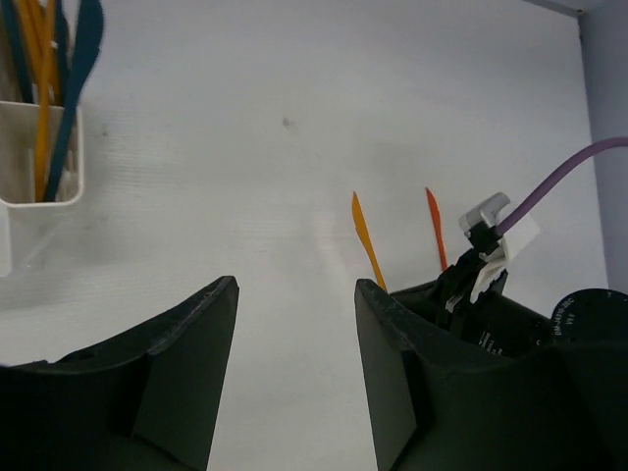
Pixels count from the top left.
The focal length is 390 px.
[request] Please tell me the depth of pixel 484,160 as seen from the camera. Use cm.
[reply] I'd say 57.6 cm.
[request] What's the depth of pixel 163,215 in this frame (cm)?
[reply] 37.8 cm from the camera.
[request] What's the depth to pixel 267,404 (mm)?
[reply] Maybe 408 mm.
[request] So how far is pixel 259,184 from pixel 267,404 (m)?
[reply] I get 0.237 m.
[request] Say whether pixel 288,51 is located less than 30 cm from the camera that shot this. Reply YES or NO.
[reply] NO
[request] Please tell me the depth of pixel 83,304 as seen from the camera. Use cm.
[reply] It's 34.4 cm away.
